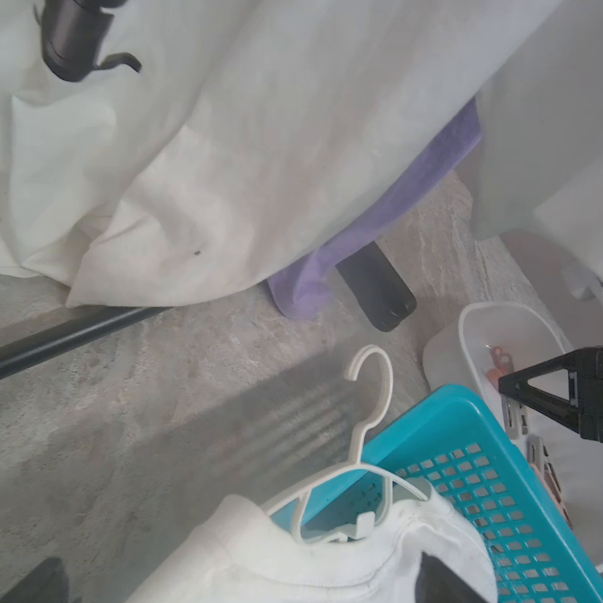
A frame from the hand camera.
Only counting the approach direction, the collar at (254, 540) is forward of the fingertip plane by 6 centimetres.
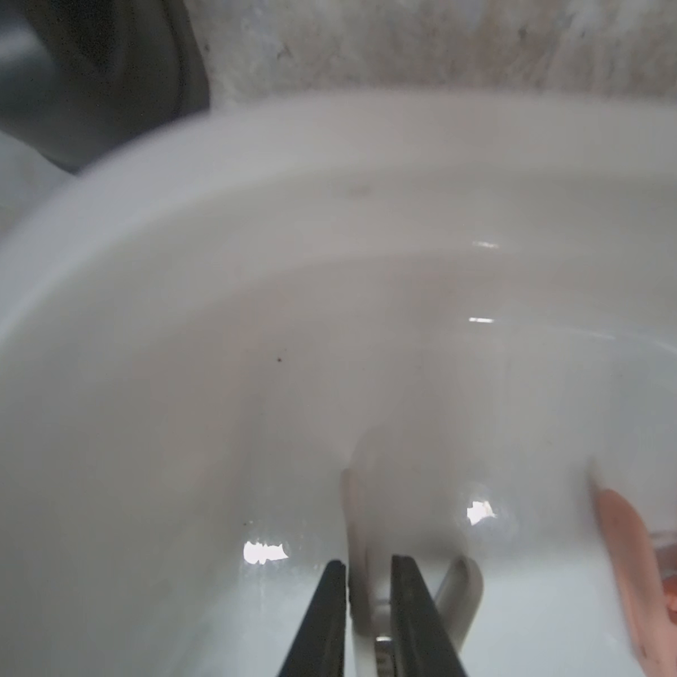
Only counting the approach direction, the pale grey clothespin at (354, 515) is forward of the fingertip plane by 1 centimetre.
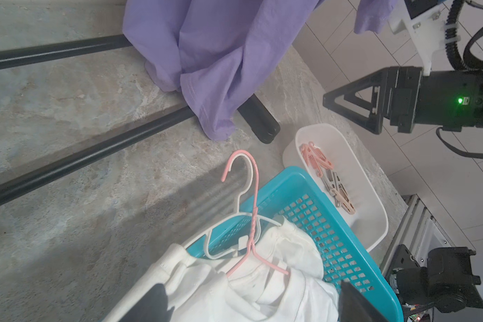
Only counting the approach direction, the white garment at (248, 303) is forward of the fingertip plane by 9 centimetres.
